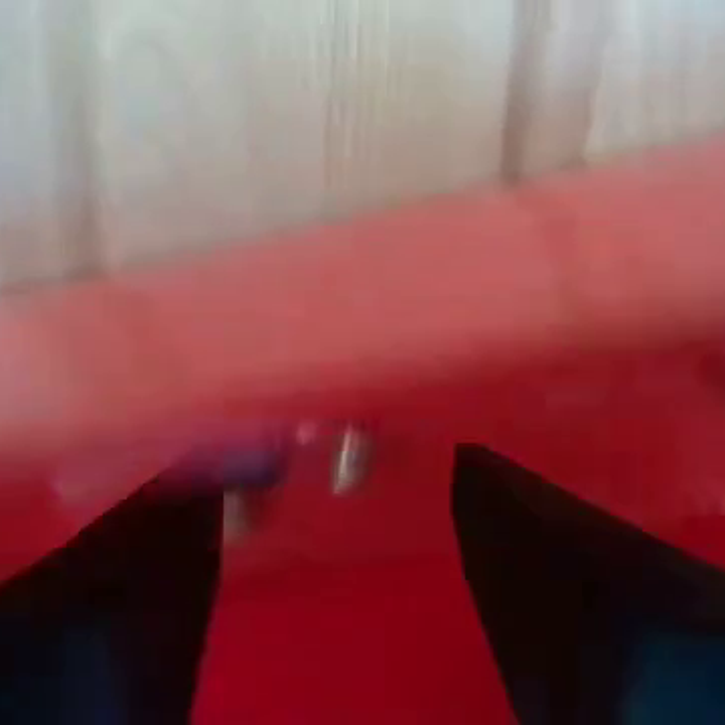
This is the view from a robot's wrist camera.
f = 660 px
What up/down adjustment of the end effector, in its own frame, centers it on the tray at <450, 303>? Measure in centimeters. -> up: 2 cm
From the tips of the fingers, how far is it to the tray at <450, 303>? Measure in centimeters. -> ~5 cm
